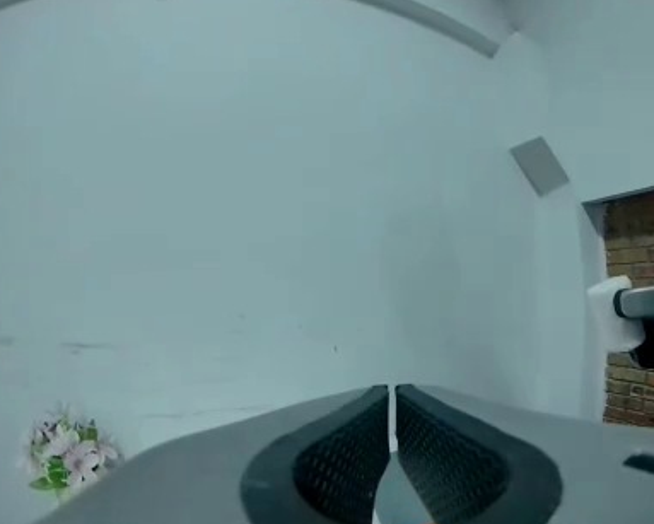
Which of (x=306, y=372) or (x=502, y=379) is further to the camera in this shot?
(x=502, y=379)

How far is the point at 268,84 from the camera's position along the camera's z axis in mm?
591

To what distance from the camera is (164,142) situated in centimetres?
53.2

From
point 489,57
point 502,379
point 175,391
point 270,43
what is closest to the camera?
point 175,391

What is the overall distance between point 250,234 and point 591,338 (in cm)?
118.6

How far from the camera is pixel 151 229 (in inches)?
20.48

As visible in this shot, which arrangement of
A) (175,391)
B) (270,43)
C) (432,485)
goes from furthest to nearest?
1. (270,43)
2. (175,391)
3. (432,485)

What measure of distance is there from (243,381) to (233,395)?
0.039m

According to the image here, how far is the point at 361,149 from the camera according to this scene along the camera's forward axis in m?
0.634

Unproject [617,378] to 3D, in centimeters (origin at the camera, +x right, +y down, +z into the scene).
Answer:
(111.9, 48.5, 56.7)

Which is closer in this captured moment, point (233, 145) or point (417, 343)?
point (233, 145)

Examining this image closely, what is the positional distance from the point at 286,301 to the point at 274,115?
442 millimetres

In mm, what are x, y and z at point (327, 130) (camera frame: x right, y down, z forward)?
(-9, -332, 618)

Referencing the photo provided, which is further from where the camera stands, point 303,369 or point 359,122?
point 359,122

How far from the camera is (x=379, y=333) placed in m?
0.610

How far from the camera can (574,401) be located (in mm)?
609

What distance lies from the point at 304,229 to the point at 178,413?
0.497 metres

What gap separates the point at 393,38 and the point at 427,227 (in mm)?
671

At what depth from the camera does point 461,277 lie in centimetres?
67.5

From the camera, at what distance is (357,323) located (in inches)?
23.66

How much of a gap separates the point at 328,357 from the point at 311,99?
0.640m

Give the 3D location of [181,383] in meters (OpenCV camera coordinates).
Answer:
(-0.319, 0.253, 0.512)

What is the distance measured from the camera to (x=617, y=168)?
19.33 inches
